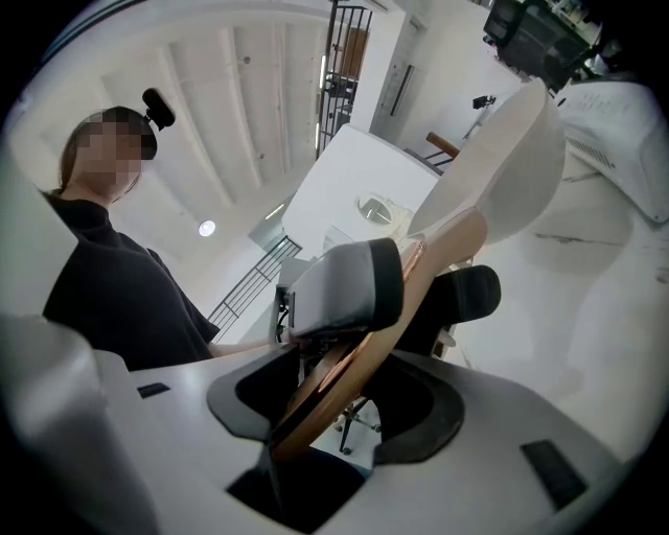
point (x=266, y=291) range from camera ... 4.59 meters
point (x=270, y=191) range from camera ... 5.86 meters
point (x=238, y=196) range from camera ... 5.40 meters
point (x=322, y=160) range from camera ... 2.02 meters
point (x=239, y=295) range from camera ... 4.41 meters
